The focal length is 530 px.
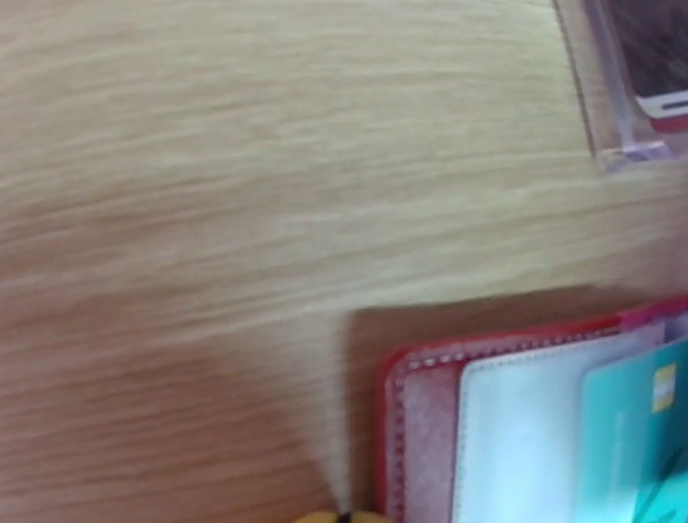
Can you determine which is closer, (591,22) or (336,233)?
(336,233)

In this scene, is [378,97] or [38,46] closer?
[38,46]

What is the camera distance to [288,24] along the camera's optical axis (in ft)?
0.288

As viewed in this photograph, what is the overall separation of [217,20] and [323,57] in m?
0.020

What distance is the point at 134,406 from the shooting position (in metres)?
0.080

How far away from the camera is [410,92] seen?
0.096 metres

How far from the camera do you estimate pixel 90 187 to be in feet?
0.254

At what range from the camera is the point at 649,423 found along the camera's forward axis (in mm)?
105

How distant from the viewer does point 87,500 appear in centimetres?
7.7

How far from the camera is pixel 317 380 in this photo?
0.299 ft

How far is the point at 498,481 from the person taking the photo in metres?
0.095

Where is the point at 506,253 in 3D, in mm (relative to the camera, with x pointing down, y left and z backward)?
(-2, -33, -104)

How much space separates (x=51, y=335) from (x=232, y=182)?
4.0 cm

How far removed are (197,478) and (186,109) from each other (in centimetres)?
6.2

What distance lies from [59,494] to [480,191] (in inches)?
3.82

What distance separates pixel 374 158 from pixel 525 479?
0.230ft

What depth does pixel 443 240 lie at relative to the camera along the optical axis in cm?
9.9

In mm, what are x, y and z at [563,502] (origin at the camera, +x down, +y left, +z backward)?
(52, -48, -100)

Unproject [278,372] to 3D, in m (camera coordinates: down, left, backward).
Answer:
(0.019, 0.011, -0.089)

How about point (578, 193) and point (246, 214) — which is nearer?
point (246, 214)

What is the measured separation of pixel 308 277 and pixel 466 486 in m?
0.050
